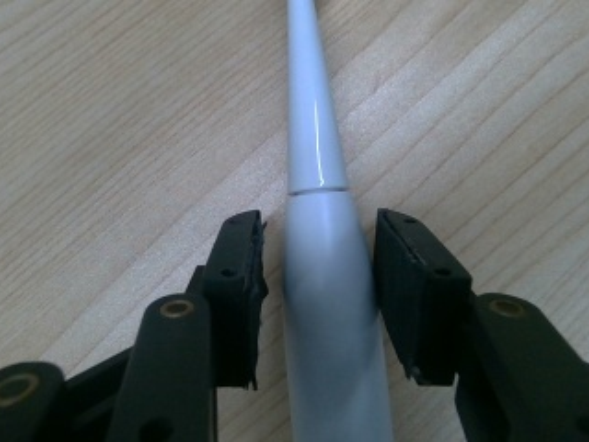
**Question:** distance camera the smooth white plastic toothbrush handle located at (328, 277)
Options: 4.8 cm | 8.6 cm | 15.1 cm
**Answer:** 8.6 cm

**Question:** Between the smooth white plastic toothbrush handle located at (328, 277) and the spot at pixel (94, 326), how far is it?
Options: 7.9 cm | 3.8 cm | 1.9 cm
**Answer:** 7.9 cm

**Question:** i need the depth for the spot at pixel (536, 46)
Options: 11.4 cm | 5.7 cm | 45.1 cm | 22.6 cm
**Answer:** 11.4 cm

